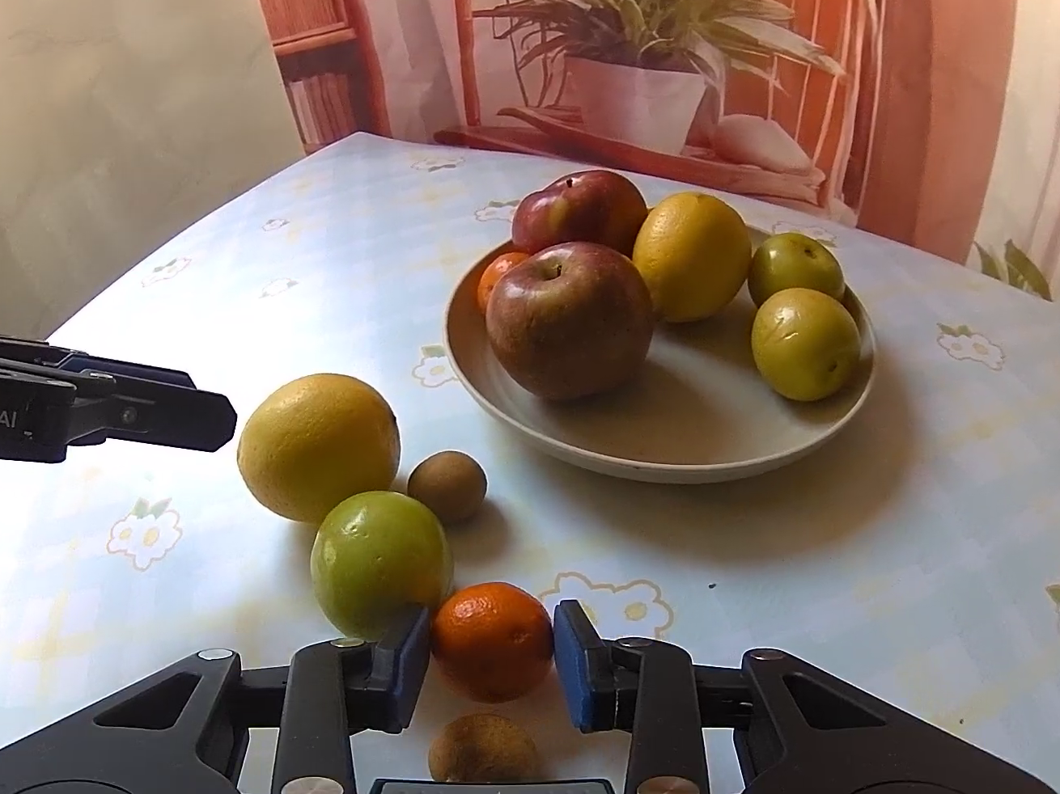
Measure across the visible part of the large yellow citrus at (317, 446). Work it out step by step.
Real span ≈ 6.0 cm
Opposite edges: (245, 484), (390, 408)
Apparent span = sqrt((390 - 245)^2 + (484 - 408)^2) = 164 px
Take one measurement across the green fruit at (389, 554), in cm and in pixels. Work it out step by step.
Real span ≈ 4.4 cm
Opposite edges: (314, 592), (442, 529)
Apparent span = sqrt((442 - 314)^2 + (592 - 529)^2) = 143 px
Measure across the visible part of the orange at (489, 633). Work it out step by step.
Real span ≈ 3.0 cm
Opposite edges: (467, 588), (521, 696)
Apparent span = sqrt((521 - 467)^2 + (696 - 588)^2) = 121 px
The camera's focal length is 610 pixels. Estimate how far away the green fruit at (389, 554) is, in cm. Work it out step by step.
Distance from the camera = focal length * real span / apparent span = 610 * 4.4 / 143 = 18.8 cm
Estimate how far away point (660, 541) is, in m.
0.210
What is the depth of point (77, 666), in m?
0.202
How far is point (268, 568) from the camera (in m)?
0.224
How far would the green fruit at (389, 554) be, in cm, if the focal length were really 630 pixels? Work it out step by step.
Distance from the camera = focal length * real span / apparent span = 630 * 4.4 / 143 = 19.4 cm
